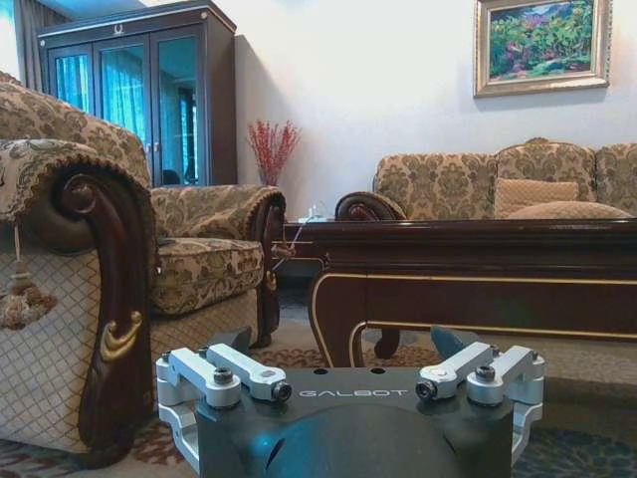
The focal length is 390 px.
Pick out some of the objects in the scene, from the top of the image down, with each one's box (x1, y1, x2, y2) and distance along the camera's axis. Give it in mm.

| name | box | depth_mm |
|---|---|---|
| framed painting | [474, 0, 612, 97] | 2520 |
| dark wooden cabinet | [38, 0, 237, 186] | 2822 |
| grey curtain | [14, 0, 70, 91] | 3116 |
| patterned armchair | [0, 75, 285, 466] | 805 |
| red dried flower bouquet | [248, 120, 300, 185] | 2887 |
| patterned sofa | [335, 138, 637, 410] | 2424 |
| beige throw pillow | [495, 178, 578, 219] | 2222 |
| beige throw pillow | [508, 201, 633, 219] | 1768 |
| patterned floor rug | [0, 308, 637, 478] | 889 |

